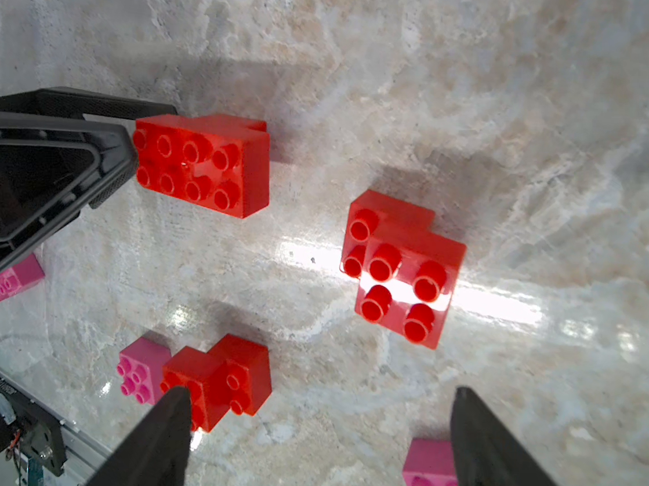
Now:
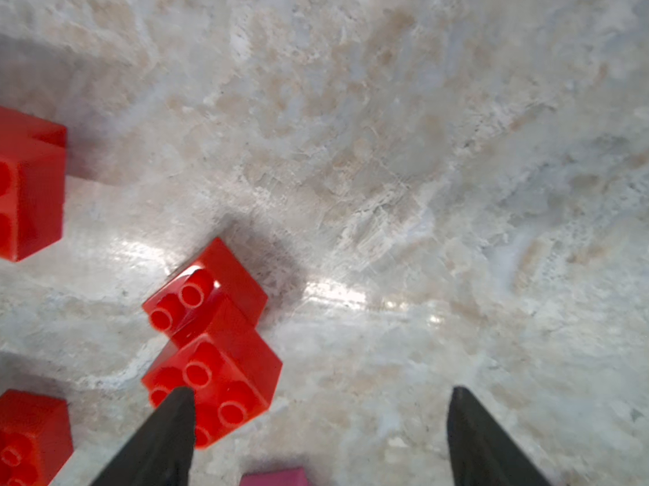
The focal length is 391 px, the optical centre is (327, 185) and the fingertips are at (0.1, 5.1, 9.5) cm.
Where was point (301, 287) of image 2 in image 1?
[470, 259]
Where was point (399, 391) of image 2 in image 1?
[582, 377]
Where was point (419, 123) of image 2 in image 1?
[600, 87]
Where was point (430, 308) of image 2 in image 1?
[619, 287]
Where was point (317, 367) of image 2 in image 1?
[488, 341]
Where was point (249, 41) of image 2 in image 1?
[418, 32]
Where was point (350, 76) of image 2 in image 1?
[519, 49]
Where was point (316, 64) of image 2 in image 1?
[483, 42]
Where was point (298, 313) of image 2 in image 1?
[467, 285]
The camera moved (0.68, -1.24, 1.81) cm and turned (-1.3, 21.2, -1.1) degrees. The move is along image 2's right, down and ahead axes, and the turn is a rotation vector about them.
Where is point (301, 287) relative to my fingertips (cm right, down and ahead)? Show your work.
Same point in image 1: (470, 259)
Lens distortion: small
Without the rotation = (470, 259) rotated by (1.3, -21.2, 1.1) degrees = (318, 247)
Parallax in y = 247 - 287 = -40 px
Pixels from centre = 247 - 185 = 62 px
Depth = (focal length * move down - pixels from centre * move ahead) / parallax = (391 * (-1.24) - 62 * 1.81) / (-40) = (-484.84 - 112.22) / (-40) = -597.06 / (-40) = 14.9 cm
Right of the camera ~ -1.0 cm
Down from the camera ~ 3.6 cm
Offset = (right, down, depth) - fingertips = (-1.0, 3.6, 14.9) - (0.1, 5.1, 9.5) = (-1.1, -1.5, 5.4) cm
Between the fingers? no
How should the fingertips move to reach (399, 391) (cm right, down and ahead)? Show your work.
Same point in image 1: (582, 377)
Lens distortion: small
Without the rotation = (582, 377) rotated by (1.3, -21.2, 1.1) degrees = (405, 343)
Parallax in y = 343 - 391 = -48 px
Pixels from centre = 343 - 185 = 158 px
Depth = (focal length * move down - pixels from centre * move ahead) / parallax = (391 * (-1.24) - 158 * 1.81) / (-48) = (-484.84 - 285.98) / (-48) = -770.82 / (-48) = 16.1 cm
Right of the camera ~ 3.0 cm
Down from the camera ~ 7.9 cm
Offset = (right, down, depth) - fingertips = (3.0, 7.9, 16.1) - (0.1, 5.1, 9.5) = (2.9, 2.8, 6.6) cm
Between the fingers? no
